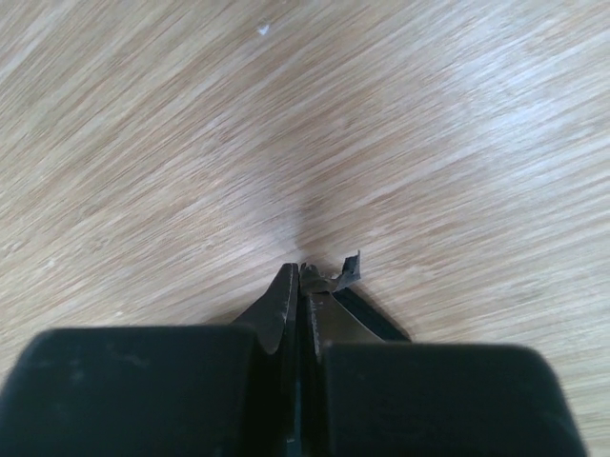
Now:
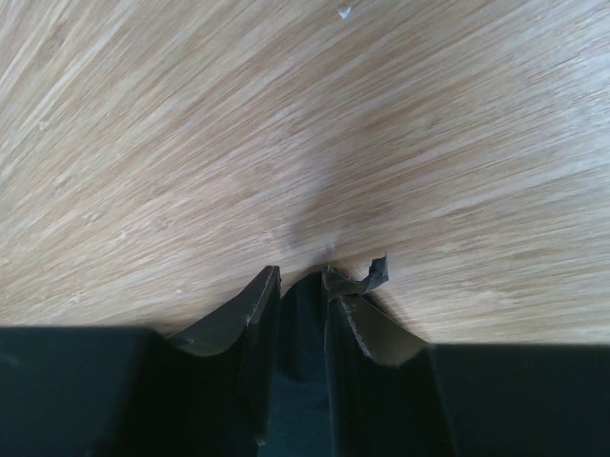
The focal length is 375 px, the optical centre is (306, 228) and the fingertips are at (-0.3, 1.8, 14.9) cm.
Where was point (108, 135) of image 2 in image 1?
[28, 158]
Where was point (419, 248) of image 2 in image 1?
[351, 236]
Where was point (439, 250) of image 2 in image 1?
[368, 236]
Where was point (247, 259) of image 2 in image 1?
[189, 269]
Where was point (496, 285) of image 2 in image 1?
[418, 260]
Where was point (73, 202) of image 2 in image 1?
out of view
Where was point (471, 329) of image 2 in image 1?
[404, 304]
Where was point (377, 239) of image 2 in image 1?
[314, 232]
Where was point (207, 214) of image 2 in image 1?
[144, 229]
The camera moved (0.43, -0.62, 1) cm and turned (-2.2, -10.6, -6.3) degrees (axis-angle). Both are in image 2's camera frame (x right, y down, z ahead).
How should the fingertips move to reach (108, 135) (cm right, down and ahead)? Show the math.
Same point in image 1: (28, 158)
Lens distortion: small
With the camera's turn undone = (28, 158) rotated by (2.2, 10.6, 6.3) degrees = (130, 128)
Parallax in x = 130 − 108 = 22 px
Pixels from centre = 130 − 306 = -176 px
Depth = (focal length × move right − pixels from centre × move ahead) ÷ parallax = (375 × 0.43 − (-176) × 1) ÷ 22 = (161.25 − (-176)) ÷ 22 = 337.25 ÷ 22 = 15.3 cm
Right of the camera = (x − centre x) × depth ÷ focal length = (108 − 306) × 15.3 ÷ 375 = -8.1 cm
Down from the camera = (y − centre y) × depth ÷ focal length = (135 − 228) × 15.3 ÷ 375 = -3.8 cm
From the fingertips = (right, down, depth) − fingertips = (-8.1, -3.8, 15.3) − (-0.3, 1.8, 14.9) = (-7.8, -5.6, 0.4) cm
Would the fingertips close on that exact spot? no
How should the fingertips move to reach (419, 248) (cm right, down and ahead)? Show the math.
Same point in image 1: (351, 236)
Lens distortion: small
With the camera's turn undone = (351, 236) rotated by (2.2, 10.6, 6.3) degrees = (423, 231)
Parallax in y = 231 − 248 = -17 px
Pixels from centre = 231 − 228 = 3 px
Depth = (focal length × move down − pixels from centre × move ahead) ÷ parallax = (375 × (-0.62) − 3 × 1) ÷ (-17) = (-232.5 − 3) ÷ (-17) = -235.5 ÷ (-17) = 13.9 cm
Right of the camera = (x − centre x) × depth ÷ focal length = (419 − 306) × 13.9 ÷ 375 = 4.2 cm
Down from the camera = (y − centre y) × depth ÷ focal length = (248 − 228) × 13.9 ÷ 375 = 0.7 cm
From the fingertips = (right, down, depth) − fingertips = (4.2, 0.7, 13.9) − (-0.3, 1.8, 14.9) = (4.5, -1.1, -1.0) cm
Would the fingertips close on that exact spot? maybe
